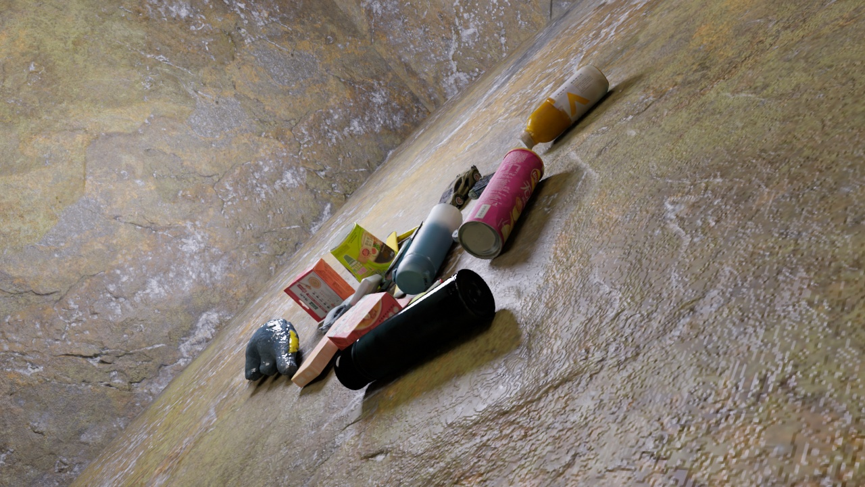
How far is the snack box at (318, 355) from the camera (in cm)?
112.0
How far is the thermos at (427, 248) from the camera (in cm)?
107.8
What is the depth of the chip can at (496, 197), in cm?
95.8
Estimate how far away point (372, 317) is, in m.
1.03
